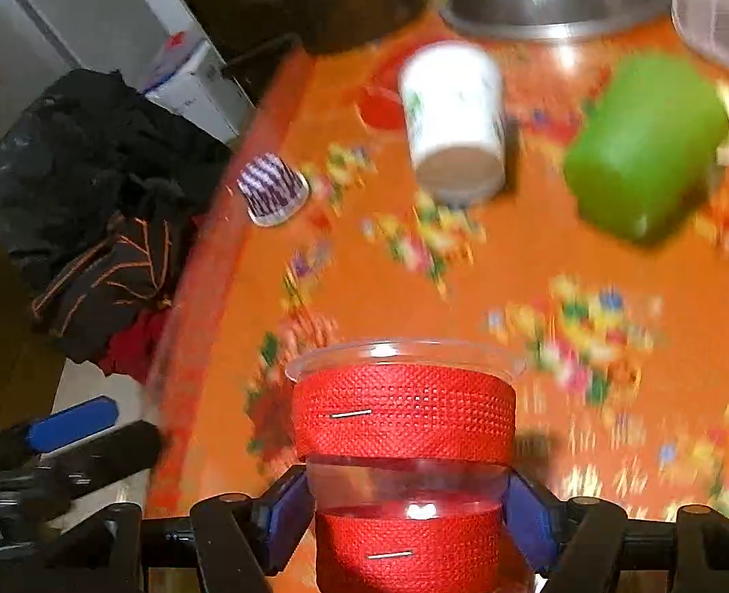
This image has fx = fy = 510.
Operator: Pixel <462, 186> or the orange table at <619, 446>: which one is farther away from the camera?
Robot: Of pixel <462, 186> and the orange table at <619, 446>, the one with the larger depth is pixel <462, 186>.
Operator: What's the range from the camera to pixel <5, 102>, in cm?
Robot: Pixel <5, 102> sits 107.1 centimeters from the camera.
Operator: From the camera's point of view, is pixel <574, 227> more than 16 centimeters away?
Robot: yep
